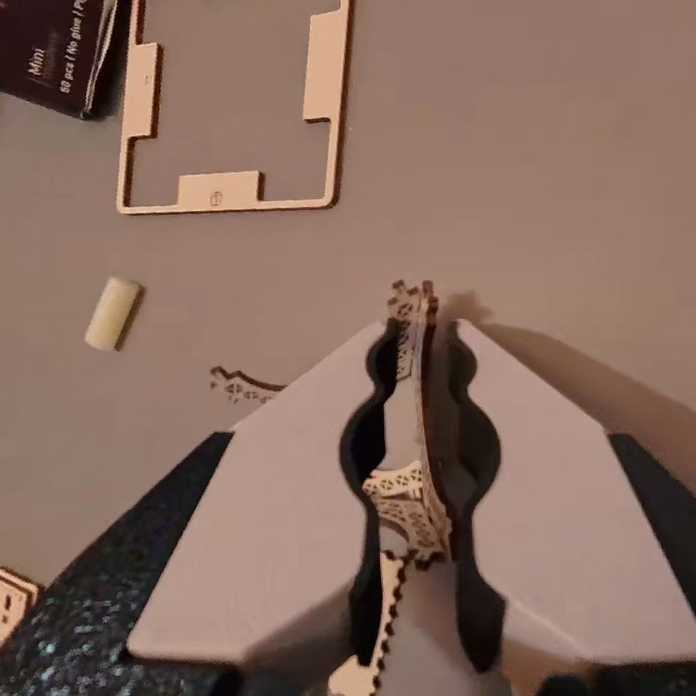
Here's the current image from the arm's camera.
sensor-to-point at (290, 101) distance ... 20 cm
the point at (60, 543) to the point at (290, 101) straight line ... 18 cm
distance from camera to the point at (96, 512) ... 22 cm
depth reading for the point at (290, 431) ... 10 cm
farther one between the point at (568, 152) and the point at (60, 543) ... The point at (60, 543)
